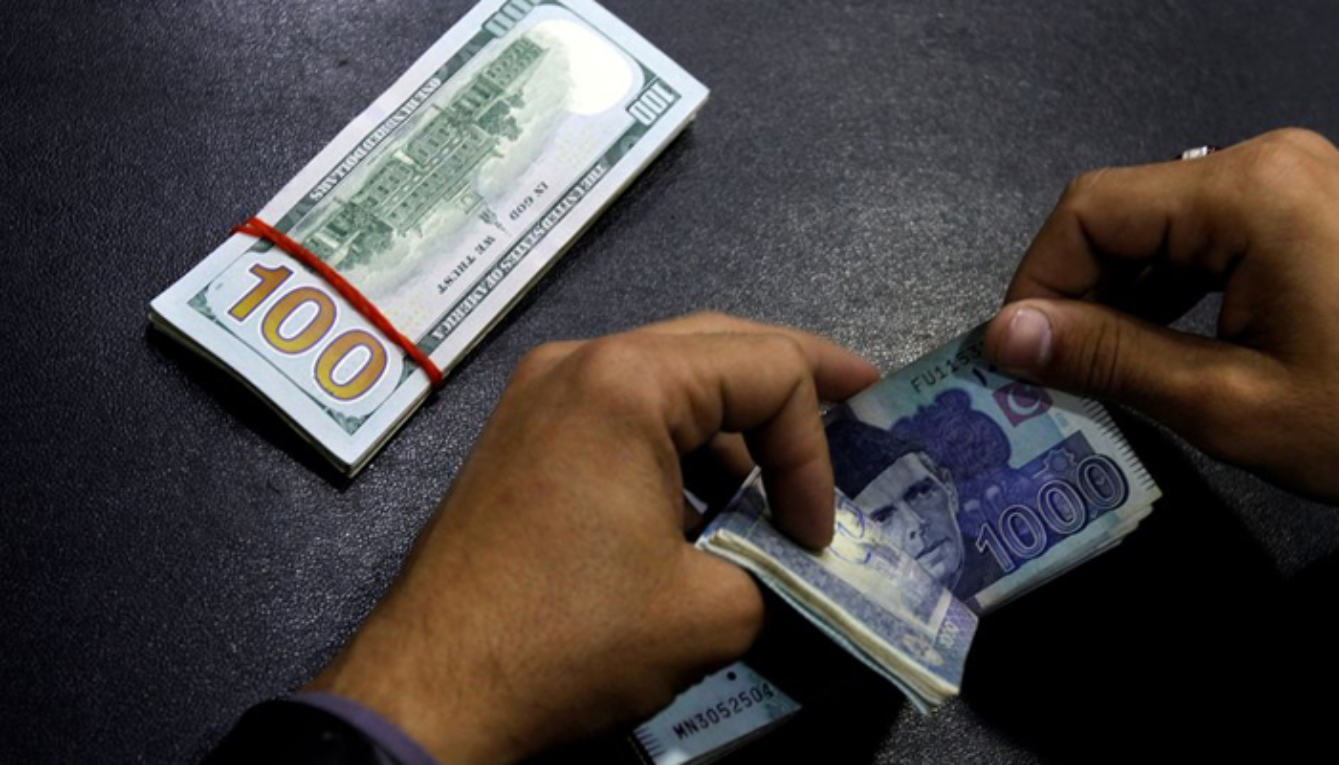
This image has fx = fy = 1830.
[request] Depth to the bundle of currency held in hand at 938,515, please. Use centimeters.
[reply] 44.3 centimeters
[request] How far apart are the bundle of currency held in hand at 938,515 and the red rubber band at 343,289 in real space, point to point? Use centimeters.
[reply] 16.3 centimeters
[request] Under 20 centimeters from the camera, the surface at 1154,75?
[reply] No
